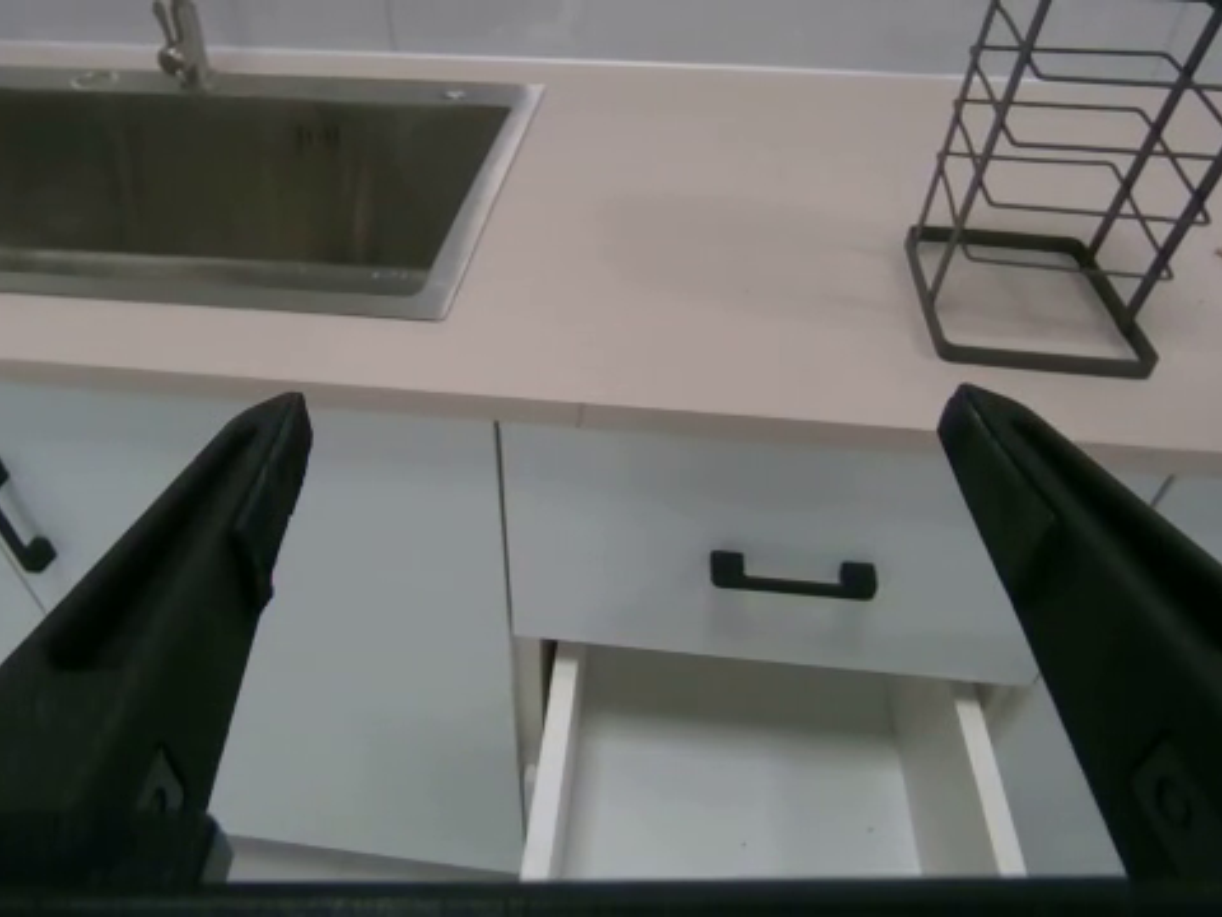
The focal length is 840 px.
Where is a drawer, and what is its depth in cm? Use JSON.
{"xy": [731, 767], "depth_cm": 72.0}
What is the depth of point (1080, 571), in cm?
9.7
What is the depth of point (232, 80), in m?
0.84
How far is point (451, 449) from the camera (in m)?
0.49
